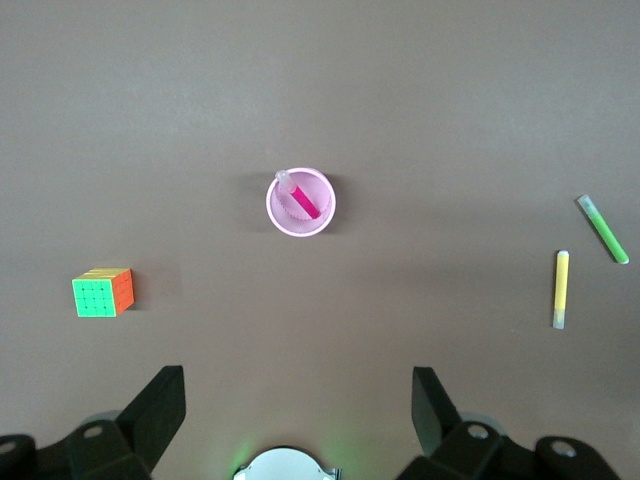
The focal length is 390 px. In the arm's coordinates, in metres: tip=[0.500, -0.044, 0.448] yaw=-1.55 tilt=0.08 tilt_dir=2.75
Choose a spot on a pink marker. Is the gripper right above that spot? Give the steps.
Pink marker: at (285, 180)
Going straight down, the gripper lands at: (325, 237)
Error right in the picture: about -0.047 m
Error up in the picture: about 0.089 m
Picture right, in the arm's axes = (cos(yaw), sin(yaw)) = (cos(-1.55), sin(-1.55)) = (0.021, -1.000)
Picture up, in the arm's axes = (-sin(yaw), cos(yaw)) = (1.000, 0.021)
Move = error right * picture right + error up * picture up = -0.047 * (0.021, -1.000) + 0.089 * (1.000, 0.021) = (0.088, 0.049) m
New position = tip + move = (0.500, -0.044) + (0.088, 0.049) = (0.588, 0.005) m
Length of the move = sqrt(0.088^2 + 0.049^2) = 0.101 m
Lined up (within 0.02 m)? 0.101 >= 0.02, so no
